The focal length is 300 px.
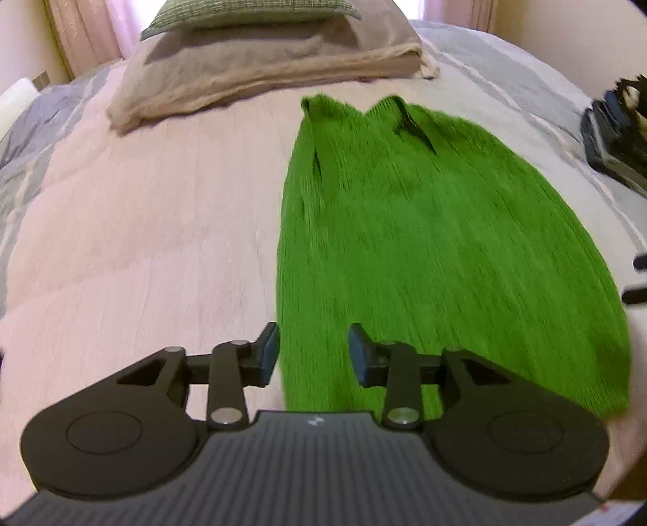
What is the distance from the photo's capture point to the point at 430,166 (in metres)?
0.364

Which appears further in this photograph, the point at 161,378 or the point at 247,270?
the point at 247,270

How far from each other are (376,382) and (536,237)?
0.315m

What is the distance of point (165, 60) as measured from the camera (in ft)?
1.504

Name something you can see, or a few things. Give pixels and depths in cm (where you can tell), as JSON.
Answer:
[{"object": "pink blanket", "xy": [141, 242], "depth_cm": 34.1}, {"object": "green knitted sleeveless sweater", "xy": [425, 251], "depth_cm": 29.2}, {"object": "green cushion", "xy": [242, 12]}]

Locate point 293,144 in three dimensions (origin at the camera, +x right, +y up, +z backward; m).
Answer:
(-0.045, 0.190, -0.434)

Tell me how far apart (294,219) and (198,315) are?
0.473 feet

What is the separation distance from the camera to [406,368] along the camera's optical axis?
3.51 inches

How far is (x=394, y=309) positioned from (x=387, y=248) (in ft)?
0.221

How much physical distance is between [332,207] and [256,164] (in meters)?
0.156

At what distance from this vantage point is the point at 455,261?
28.1 cm

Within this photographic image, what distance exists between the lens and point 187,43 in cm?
45.3

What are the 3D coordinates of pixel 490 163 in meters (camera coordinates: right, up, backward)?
(0.234, 0.148, -0.358)

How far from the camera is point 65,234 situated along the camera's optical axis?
361mm

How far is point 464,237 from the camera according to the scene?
0.975 feet

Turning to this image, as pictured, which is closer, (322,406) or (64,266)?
(322,406)

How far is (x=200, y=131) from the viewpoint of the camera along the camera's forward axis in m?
0.476

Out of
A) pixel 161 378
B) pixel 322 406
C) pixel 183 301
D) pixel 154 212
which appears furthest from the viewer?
pixel 154 212
